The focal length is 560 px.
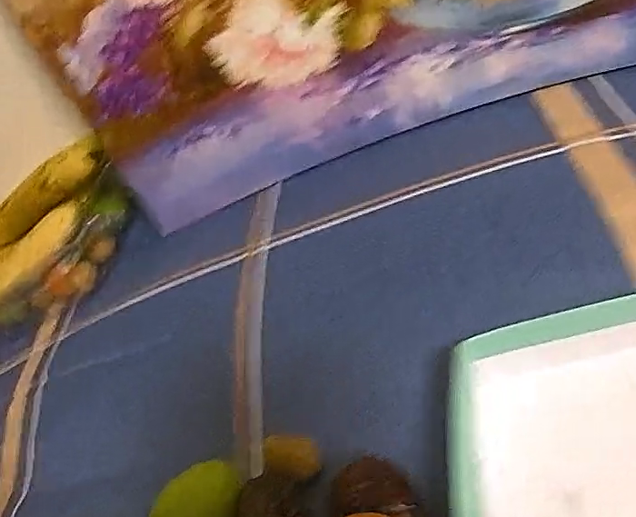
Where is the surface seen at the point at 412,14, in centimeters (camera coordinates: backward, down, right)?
(-33.2, -16.0, 5.6)

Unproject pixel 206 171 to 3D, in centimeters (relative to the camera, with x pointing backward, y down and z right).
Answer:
(-40.7, -6.7, -8.2)

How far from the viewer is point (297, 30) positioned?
346 mm

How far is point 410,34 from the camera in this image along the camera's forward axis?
340mm

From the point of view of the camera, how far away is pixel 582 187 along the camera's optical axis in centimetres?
26.6

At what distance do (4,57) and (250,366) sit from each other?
1.189 ft

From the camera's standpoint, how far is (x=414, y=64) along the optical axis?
350mm

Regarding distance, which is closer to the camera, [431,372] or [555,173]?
[431,372]

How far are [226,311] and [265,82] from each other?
0.157 metres

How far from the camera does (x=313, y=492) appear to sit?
226 mm

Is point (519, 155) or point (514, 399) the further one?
point (519, 155)

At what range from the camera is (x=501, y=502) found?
184 mm

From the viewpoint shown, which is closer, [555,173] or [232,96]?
[555,173]

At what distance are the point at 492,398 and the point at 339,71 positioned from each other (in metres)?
0.240

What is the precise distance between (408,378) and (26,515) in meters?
0.274

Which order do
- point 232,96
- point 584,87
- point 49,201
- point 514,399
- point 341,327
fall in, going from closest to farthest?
point 514,399, point 341,327, point 584,87, point 232,96, point 49,201

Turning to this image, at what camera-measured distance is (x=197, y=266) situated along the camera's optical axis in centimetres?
38.1

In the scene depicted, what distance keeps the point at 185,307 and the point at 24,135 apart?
0.264 m

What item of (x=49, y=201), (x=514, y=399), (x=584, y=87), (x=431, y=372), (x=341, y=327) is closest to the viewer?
(x=514, y=399)

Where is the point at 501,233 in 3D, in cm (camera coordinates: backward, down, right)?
(-27.2, -1.5, 9.2)

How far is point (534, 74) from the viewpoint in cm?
34.1

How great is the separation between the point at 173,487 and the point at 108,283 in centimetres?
25.3

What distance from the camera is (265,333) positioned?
11.97 inches
